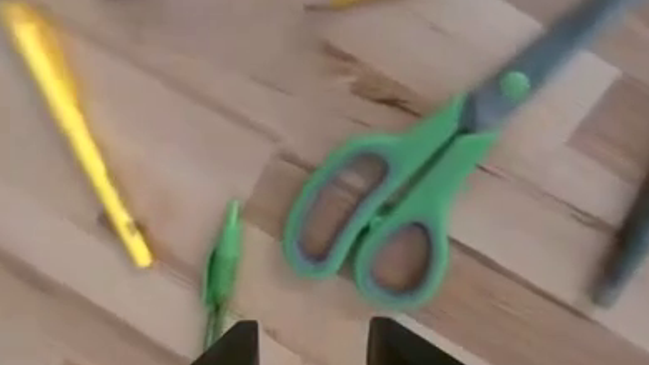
Treated as a south-up map, would the green-handled scissors at 433,155 lie to the north of the yellow highlighter at 29,29? yes
In the unaltered camera image, is the green-handled scissors at 433,155 to the right or left of the gripper? right
Which way, right or left, would I slide the gripper in a photo edit to move it away from the yellow highlighter at 29,29? right
To guide a person at the camera from the green-handled scissors at 433,155 to the yellow highlighter at 29,29, do I say go right or left? left
